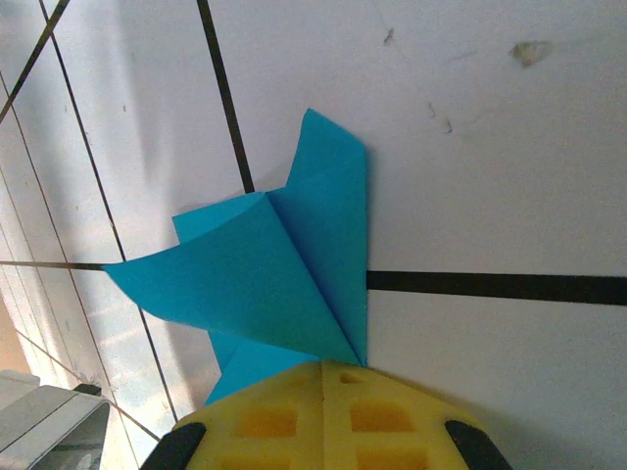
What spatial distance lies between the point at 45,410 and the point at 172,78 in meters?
0.105

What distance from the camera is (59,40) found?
14.8 cm

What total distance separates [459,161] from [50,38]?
17.3 centimetres

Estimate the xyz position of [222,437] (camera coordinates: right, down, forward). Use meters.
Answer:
(-0.014, 0.031, 0.061)

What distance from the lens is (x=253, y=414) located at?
71 millimetres

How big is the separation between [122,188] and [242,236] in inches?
3.62

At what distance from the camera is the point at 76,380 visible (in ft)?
1.094

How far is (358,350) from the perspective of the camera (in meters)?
0.083

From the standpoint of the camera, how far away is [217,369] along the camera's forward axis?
0.137 m

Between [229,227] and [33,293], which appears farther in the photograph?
[33,293]

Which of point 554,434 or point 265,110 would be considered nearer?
point 554,434

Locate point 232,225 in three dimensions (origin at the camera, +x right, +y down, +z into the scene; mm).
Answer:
(-16, -3, 77)

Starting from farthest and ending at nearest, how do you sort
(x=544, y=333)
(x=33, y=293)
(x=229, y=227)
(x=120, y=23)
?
(x=33, y=293), (x=120, y=23), (x=229, y=227), (x=544, y=333)

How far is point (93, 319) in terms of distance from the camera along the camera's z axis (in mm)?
233

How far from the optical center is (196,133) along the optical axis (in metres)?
0.103

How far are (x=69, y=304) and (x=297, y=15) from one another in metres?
0.270

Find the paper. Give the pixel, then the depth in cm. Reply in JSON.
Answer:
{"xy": [284, 283], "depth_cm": 8.1}

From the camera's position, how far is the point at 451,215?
62 millimetres
